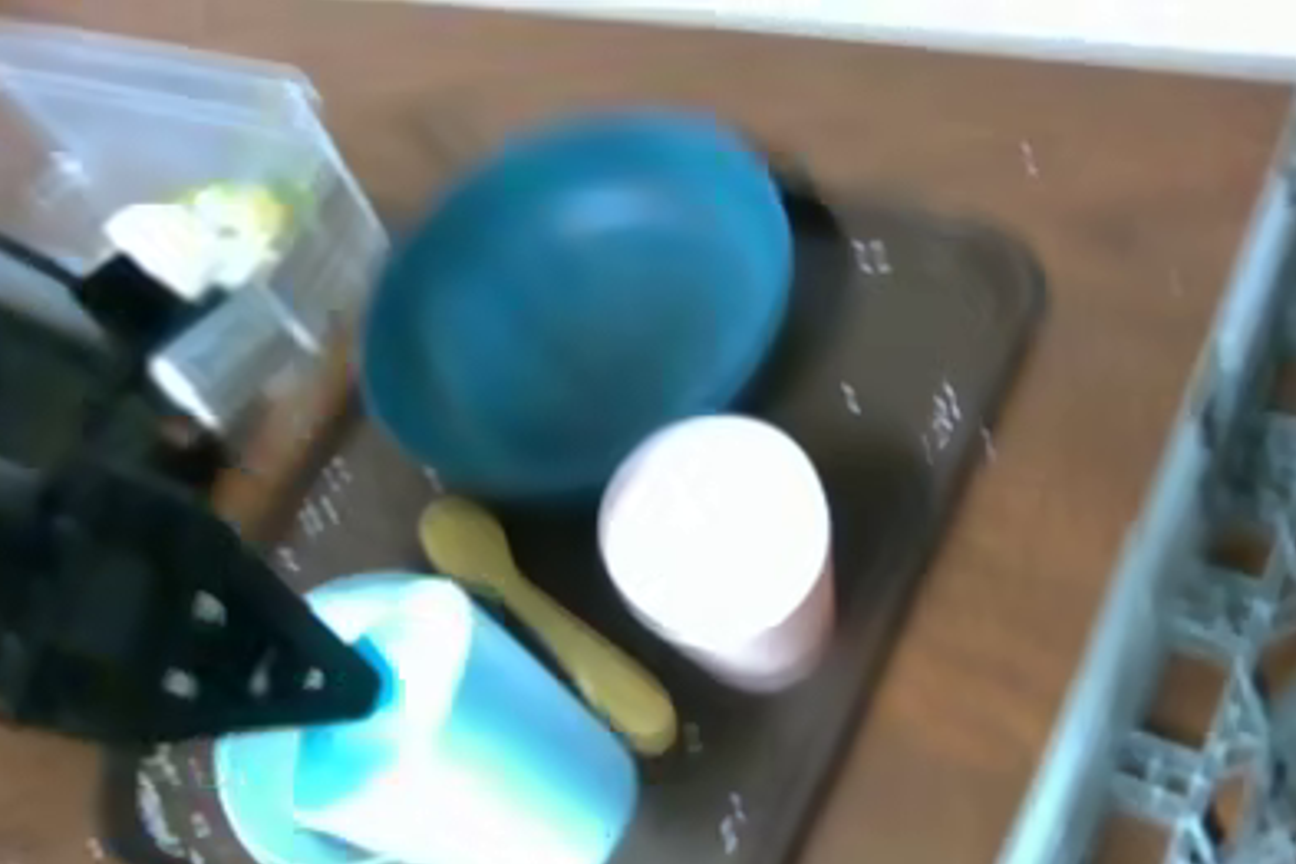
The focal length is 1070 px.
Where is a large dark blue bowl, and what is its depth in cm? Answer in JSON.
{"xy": [578, 301], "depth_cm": 52.4}
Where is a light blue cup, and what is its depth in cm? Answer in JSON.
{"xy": [469, 786], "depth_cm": 30.6}
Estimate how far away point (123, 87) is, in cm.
58.4
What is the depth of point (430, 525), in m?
0.487
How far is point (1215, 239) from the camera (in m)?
0.455
